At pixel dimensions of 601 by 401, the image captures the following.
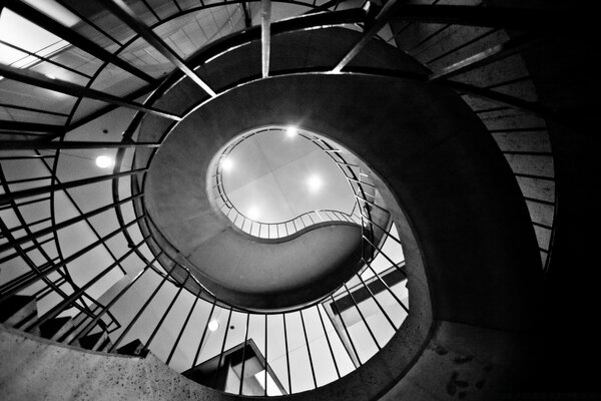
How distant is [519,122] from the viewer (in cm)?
327

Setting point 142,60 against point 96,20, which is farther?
point 142,60

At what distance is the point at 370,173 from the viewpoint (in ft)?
11.3

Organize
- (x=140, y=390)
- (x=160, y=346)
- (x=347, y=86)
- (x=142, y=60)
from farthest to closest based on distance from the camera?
(x=160, y=346), (x=142, y=60), (x=347, y=86), (x=140, y=390)

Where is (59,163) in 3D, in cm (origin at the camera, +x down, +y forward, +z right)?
(-81, 601, -534)

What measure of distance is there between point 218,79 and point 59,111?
3.67 meters

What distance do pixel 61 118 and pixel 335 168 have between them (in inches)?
344

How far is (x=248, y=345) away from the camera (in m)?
8.66

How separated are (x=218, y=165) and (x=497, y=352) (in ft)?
17.4

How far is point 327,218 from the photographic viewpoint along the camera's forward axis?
11523 mm

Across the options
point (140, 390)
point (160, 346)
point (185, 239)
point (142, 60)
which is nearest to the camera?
point (140, 390)

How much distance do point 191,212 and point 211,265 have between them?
1398 millimetres

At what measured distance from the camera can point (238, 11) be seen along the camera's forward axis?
478cm

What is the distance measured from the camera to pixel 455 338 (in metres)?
2.77

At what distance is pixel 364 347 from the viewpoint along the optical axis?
34.0ft

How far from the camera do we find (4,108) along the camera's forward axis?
4.31m

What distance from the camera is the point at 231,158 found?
10.8 metres

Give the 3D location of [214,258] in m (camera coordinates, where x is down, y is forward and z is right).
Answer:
(1.26, 5.94, -1.88)

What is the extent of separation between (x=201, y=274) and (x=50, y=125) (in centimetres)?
408

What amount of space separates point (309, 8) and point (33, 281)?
551cm

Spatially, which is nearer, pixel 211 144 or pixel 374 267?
pixel 211 144

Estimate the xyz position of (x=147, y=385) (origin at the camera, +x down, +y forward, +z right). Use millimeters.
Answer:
(1552, 2277, -1283)
